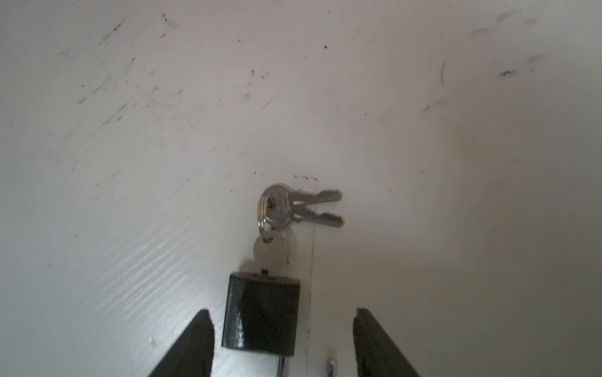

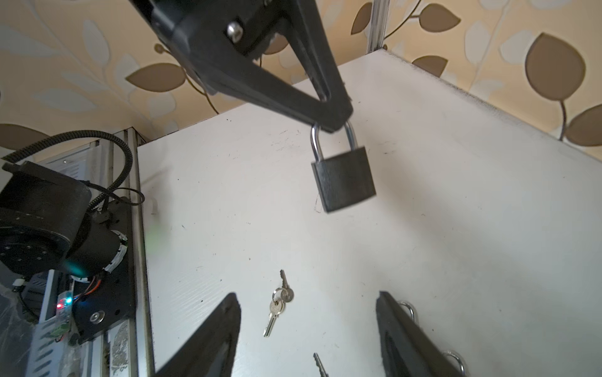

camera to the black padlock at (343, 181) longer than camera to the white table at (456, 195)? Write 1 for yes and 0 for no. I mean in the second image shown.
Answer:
0
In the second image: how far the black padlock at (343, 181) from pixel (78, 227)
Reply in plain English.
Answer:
The estimated distance from pixel (78, 227) to the black padlock at (343, 181) is 12.6in.
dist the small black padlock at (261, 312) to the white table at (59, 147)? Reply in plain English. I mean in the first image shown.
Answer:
The vector from the small black padlock at (261, 312) to the white table at (59, 147) has a length of 5.4in.
